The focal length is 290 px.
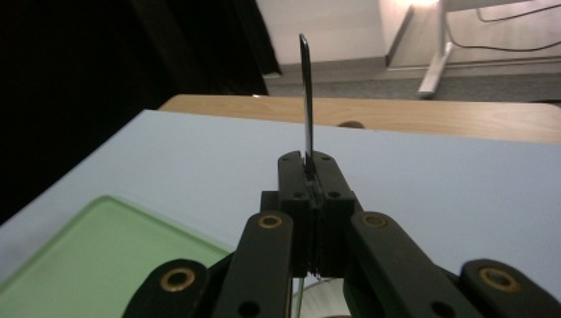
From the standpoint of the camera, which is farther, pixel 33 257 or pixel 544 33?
pixel 544 33

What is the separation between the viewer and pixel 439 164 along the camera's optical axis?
1.056ft

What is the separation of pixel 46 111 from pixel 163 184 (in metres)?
0.897

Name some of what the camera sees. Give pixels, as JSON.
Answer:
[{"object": "spoon", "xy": [307, 100]}]

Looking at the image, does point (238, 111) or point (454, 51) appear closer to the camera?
point (238, 111)

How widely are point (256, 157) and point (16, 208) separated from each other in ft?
3.539

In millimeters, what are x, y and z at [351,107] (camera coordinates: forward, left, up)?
(485, -120, 85)

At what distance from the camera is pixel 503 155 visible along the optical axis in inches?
11.96

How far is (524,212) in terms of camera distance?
0.844ft

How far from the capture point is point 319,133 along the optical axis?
43.3cm

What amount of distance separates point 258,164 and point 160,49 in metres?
1.218

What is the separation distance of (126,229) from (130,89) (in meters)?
1.081

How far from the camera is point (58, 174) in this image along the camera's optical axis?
109.9cm

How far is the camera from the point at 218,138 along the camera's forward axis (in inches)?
20.47

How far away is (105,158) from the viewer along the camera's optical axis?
0.611 meters

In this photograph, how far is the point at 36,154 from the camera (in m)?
1.032

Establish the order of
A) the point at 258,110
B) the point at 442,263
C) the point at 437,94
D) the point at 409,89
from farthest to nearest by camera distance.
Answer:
the point at 409,89, the point at 437,94, the point at 258,110, the point at 442,263

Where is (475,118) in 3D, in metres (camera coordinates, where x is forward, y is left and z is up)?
(0.377, -0.258, 0.053)
